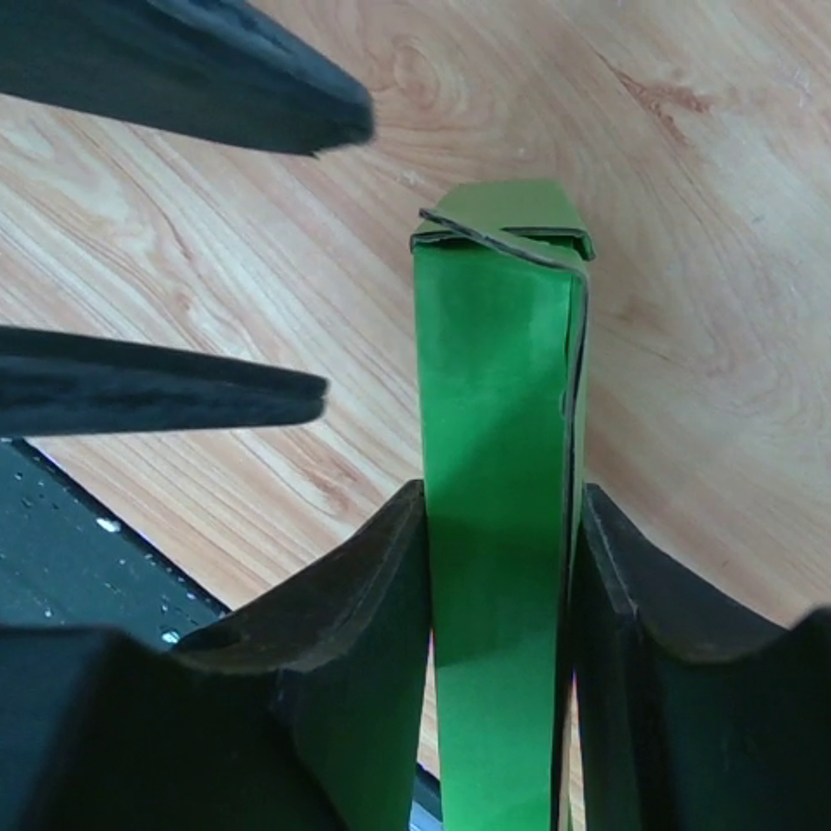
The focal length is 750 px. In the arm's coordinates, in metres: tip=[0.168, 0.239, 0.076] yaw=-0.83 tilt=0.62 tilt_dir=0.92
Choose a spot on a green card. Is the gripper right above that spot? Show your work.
Green card: at (504, 250)
Where the gripper would land: (470, 501)
Gap right in the picture ≈ 0.011 m
Gap up in the picture ≈ 0.051 m
Picture right, in the arm's axes = (cos(yaw), sin(yaw)) = (cos(-0.83), sin(-0.83)) = (0.675, -0.738)
Picture up, in the arm's axes = (-sin(yaw), cos(yaw)) = (0.738, 0.675)
Move = gap right · picture right + gap up · picture up = 0.011 · (0.675, -0.738) + 0.051 · (0.738, 0.675) = (0.045, 0.026) m
Target = tip + move = (0.168, 0.239) + (0.045, 0.026) = (0.213, 0.265) m
Length of the move = √(0.045² + 0.026²) = 0.052 m
Lined up (within 0.02 m)? 0.052 ≥ 0.02, so no
